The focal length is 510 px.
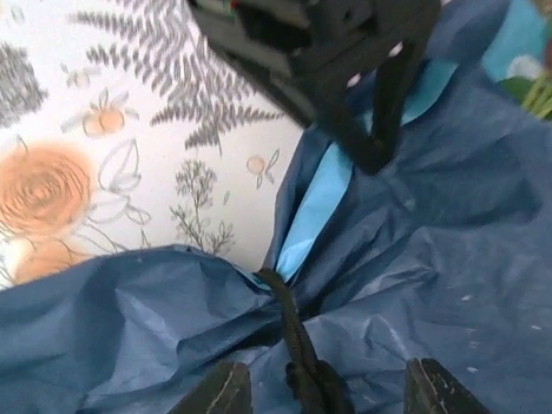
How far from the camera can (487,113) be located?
214 millimetres

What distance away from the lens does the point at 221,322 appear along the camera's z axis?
15.3 centimetres

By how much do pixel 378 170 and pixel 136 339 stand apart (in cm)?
12.3

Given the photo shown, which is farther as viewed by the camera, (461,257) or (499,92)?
(499,92)

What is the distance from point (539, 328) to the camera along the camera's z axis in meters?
0.155

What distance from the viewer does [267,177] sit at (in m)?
0.236

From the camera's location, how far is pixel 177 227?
0.221 meters

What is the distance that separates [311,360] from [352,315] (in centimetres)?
2.0

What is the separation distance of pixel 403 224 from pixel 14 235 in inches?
6.19

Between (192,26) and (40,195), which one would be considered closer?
(40,195)

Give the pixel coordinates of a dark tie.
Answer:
[294, 327]

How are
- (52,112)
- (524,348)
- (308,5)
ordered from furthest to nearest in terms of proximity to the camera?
(52,112) → (524,348) → (308,5)

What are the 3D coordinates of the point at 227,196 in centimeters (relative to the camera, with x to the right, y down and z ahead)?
(-2.1, -0.5, 23.0)

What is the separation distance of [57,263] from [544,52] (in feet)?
0.813

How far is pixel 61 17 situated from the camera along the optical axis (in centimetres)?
24.9

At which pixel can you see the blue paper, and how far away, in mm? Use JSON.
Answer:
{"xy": [505, 296], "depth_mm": 162}

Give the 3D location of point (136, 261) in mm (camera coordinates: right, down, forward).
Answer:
(-41, 16, 155)

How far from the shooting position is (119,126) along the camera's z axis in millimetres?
234

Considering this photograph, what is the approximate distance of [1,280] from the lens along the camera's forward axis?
203 mm
